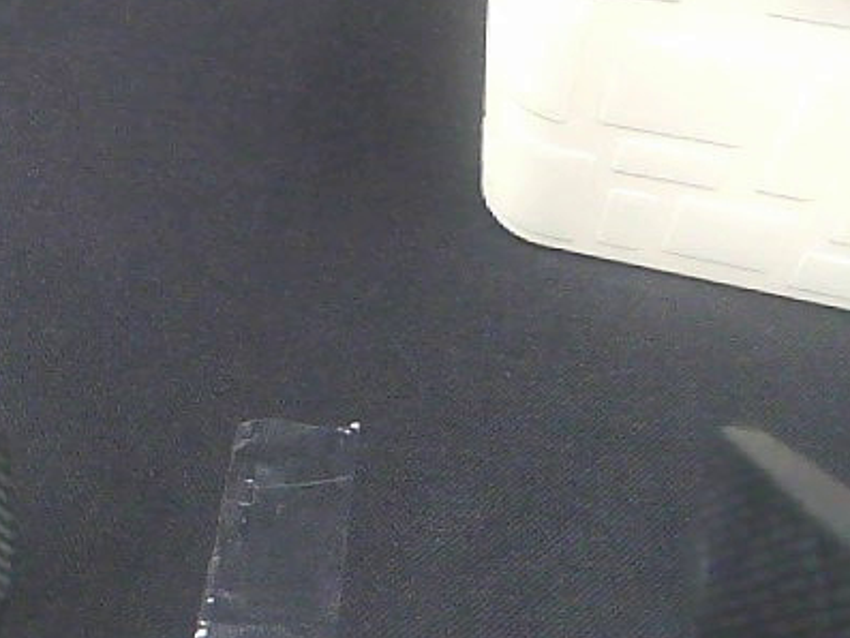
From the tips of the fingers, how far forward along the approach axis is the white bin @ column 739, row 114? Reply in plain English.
22.5 centimeters along the approach axis.
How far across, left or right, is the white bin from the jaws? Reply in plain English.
12.6 centimeters to the right or so.
